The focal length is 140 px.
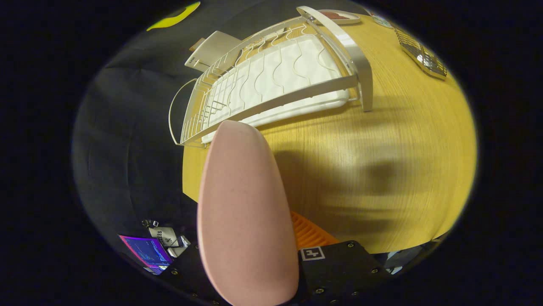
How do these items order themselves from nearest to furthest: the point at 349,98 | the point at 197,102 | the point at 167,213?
the point at 349,98 → the point at 197,102 → the point at 167,213

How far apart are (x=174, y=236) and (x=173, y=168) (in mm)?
586

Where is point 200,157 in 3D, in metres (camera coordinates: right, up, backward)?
(-0.234, 0.006, -0.383)

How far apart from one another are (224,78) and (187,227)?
1.093 metres

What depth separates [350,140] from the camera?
15.5cm

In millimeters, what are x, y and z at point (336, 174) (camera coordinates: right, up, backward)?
(75, -23, -162)

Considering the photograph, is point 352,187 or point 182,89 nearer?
point 352,187

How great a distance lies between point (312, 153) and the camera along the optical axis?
0.606ft

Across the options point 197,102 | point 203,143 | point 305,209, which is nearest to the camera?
point 305,209

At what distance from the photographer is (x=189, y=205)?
2.656 ft

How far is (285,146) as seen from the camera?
0.211 m

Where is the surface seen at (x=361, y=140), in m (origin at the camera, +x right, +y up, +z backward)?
(0.104, 0.026, -0.147)

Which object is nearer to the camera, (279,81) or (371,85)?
(371,85)

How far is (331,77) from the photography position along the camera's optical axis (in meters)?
0.168

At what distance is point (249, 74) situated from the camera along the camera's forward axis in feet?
0.932

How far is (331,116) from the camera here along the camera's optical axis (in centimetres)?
17.1

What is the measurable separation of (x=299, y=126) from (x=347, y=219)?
0.163m

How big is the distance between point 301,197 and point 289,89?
20.3 centimetres

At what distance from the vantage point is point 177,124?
728 millimetres

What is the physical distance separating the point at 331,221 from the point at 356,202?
0.143 ft

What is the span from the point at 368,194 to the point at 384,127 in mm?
95

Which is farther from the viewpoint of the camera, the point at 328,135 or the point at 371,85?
the point at 328,135

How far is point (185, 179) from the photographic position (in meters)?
0.460
